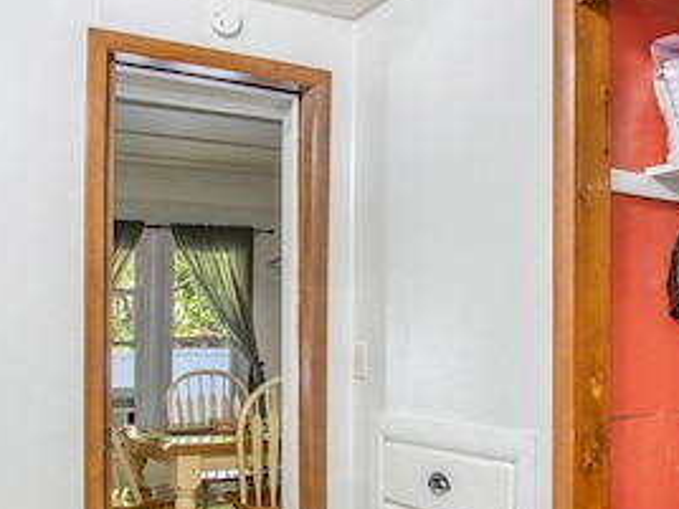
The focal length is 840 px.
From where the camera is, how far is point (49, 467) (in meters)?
2.29

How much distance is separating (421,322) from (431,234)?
0.86ft

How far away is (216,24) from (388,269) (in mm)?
916

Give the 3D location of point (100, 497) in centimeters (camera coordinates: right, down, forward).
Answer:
(-68, 70, 233)

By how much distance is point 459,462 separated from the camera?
2.21 metres

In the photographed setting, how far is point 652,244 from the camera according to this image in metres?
2.11

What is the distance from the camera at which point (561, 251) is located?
6.41ft

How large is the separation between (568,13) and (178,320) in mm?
5102

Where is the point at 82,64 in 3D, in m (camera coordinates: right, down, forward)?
(-0.73, -0.53, 2.46)

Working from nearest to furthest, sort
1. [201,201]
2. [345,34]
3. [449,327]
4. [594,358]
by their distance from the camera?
[594,358] → [449,327] → [345,34] → [201,201]

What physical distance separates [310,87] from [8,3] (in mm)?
921

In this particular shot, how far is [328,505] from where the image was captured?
8.84 ft

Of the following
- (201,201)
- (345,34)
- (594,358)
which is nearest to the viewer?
(594,358)

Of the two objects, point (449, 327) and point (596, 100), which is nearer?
point (596, 100)

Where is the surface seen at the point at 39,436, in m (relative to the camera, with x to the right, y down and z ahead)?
(-0.83, 0.51, 2.29)

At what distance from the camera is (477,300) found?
2.25 m

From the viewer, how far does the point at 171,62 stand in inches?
102

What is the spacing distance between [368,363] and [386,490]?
417 millimetres

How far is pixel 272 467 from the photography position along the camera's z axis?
378 centimetres

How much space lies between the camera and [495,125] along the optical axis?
2245mm

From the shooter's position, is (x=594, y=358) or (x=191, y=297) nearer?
(x=594, y=358)

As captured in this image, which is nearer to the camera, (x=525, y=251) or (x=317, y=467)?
(x=525, y=251)

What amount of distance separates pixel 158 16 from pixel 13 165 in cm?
63
